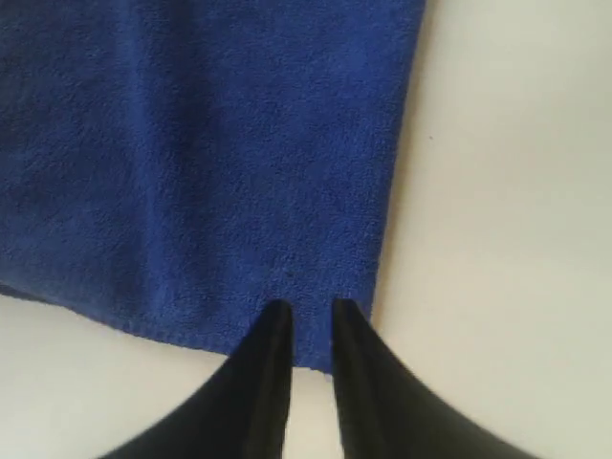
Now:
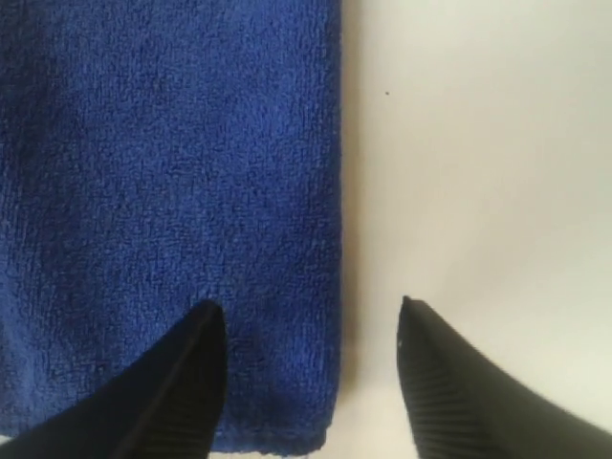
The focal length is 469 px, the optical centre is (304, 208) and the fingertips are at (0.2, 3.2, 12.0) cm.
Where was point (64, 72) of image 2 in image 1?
[215, 93]
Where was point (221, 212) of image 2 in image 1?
[304, 204]
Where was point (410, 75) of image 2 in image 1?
[449, 127]
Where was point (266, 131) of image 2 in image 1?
[345, 153]
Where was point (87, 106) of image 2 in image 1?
[227, 118]
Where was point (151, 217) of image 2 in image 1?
[257, 200]
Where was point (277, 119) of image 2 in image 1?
[354, 146]
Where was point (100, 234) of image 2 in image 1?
[222, 207]
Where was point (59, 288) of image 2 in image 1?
[192, 239]
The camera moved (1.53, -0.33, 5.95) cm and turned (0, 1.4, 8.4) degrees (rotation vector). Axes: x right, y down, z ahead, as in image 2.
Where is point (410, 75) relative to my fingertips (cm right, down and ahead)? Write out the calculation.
Same point in image 1: (449, 127)
Lens distortion: small
With the camera's turn undone = (449, 127) rotated by (0, -1.4, -8.4) degrees = (423, 108)
Shift in y = 108 - 75 = 33 px
Pixels from centre = 108 - 208 = -100 px
Depth = (focal length * move down - pixels from centre * move ahead) / shift = (469 * (-0.33) - (-100) * 5.95) / 33 = (-154.77 - (-595)) / 33 = 440.23 / 33 = 13.3 cm
Right of the camera = (x - centre x) * depth / focal length = (410 - 304) * 13.3 / 469 = 3.0 cm
Down from the camera = (y - centre y) * depth / focal length = (75 - 208) * 13.3 / 469 = -3.8 cm
Offset = (right, down, depth) - fingertips = (3.0, -3.8, 13.3) - (0.2, 3.2, 12.0) = (2.8, -7.0, 1.3) cm
If I closed now, would that point be between the fingertips? no
